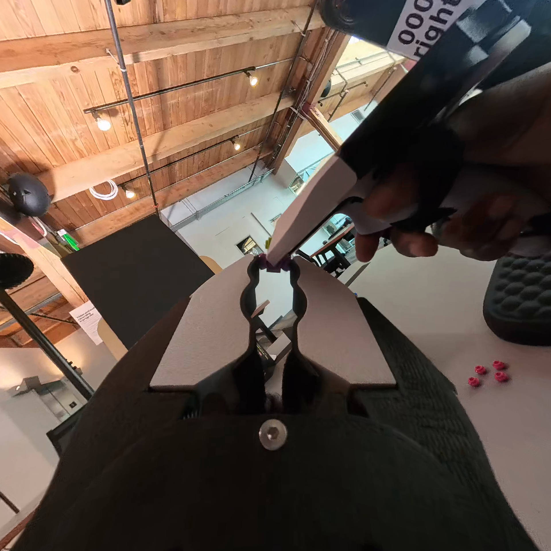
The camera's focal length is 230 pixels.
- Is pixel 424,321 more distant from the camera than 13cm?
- yes
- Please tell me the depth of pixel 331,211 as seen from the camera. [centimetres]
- roughly 10.2cm
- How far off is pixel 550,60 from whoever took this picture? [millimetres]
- roughly 110mm
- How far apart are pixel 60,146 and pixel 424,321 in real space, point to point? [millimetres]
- roughly 3769mm
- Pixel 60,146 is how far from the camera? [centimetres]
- roughly 258.3cm
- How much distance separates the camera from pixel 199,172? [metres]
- roughly 4.780m
